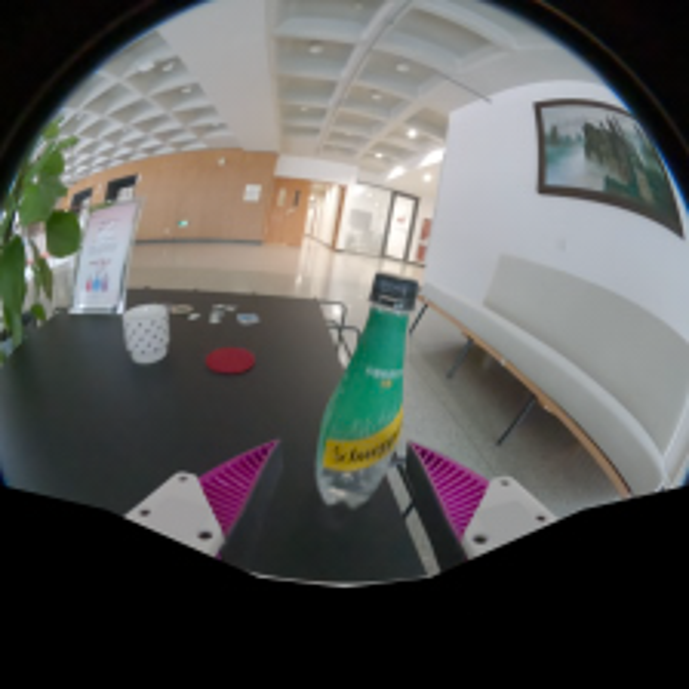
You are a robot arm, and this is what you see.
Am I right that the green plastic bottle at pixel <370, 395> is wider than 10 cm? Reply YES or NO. NO
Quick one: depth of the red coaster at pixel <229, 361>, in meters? 0.443
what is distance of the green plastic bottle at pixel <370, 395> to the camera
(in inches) 7.2
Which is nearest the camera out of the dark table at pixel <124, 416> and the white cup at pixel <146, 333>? dark table
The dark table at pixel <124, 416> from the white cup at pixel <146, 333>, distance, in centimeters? 15.3
